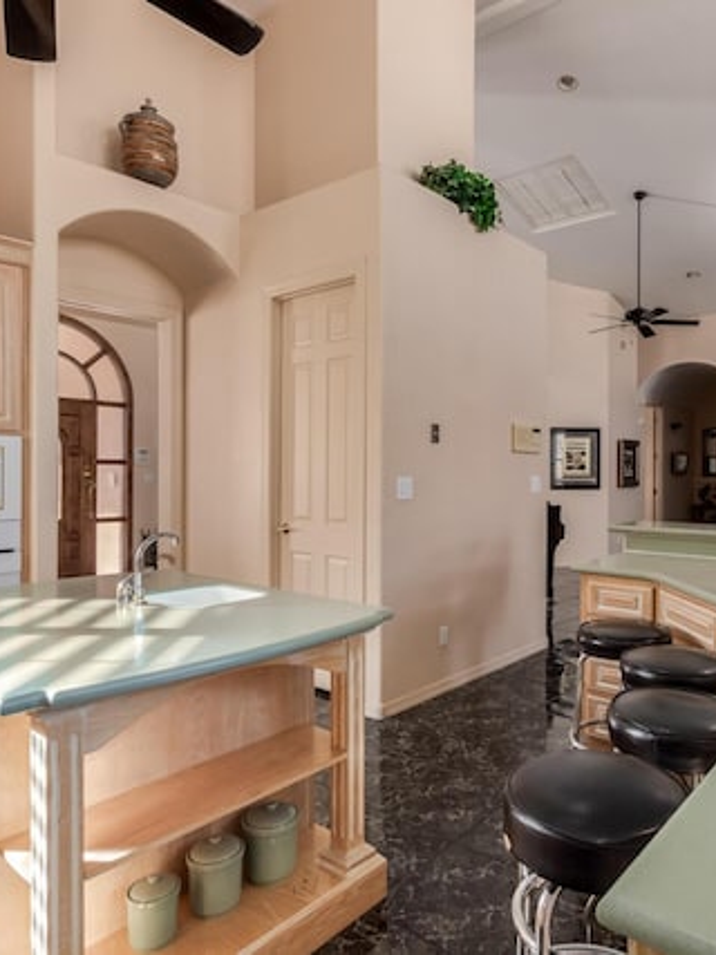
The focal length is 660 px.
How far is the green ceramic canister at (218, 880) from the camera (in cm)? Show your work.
Edge pixels: (214, 833), (214, 918)
True span ≈ 22.1 cm
Apparent span = 918 - 833 = 85 px
Depth = focal length * true span / apparent span = 660 * 22.1 / 85 = 171.6 cm
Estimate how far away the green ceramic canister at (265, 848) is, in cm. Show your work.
Edge pixels: (269, 801), (269, 885)
True span ≈ 23.8 cm
Apparent span = 885 - 801 = 84 px
Depth = focal length * true span / apparent span = 660 * 23.8 / 84 = 187.0 cm
